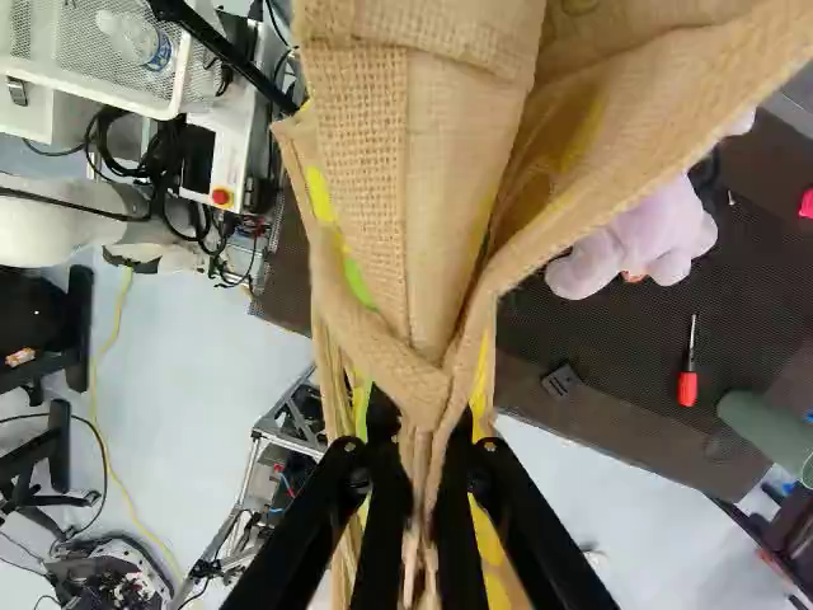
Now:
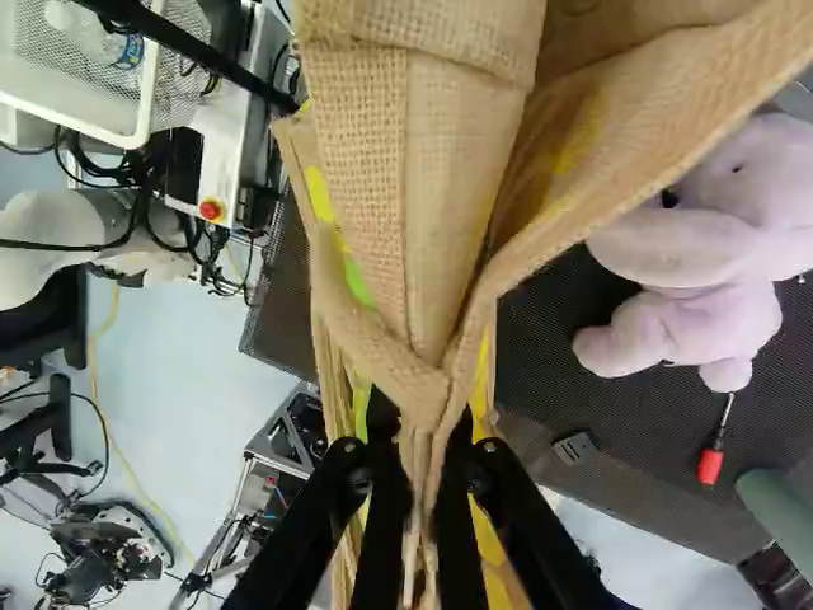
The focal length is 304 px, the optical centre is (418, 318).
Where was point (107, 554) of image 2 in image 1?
[104, 592]
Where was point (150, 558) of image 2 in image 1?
[149, 595]
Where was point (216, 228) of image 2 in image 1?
[225, 215]
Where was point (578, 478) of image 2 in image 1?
[569, 415]
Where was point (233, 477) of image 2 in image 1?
[235, 496]
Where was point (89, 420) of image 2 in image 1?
[88, 445]
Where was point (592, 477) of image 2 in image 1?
[582, 412]
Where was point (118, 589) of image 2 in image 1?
out of view
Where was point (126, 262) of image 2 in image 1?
[141, 251]
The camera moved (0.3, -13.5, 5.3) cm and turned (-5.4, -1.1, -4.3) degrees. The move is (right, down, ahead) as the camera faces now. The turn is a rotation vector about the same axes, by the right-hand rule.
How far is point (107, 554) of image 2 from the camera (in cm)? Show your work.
Match in image 1: (104, 592)
Lens distortion: too large to triangulate
Depth ≈ 151.4 cm
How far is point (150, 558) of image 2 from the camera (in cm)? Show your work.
Match in image 1: (149, 595)
Lens distortion: too large to triangulate
Depth ≈ 159.5 cm
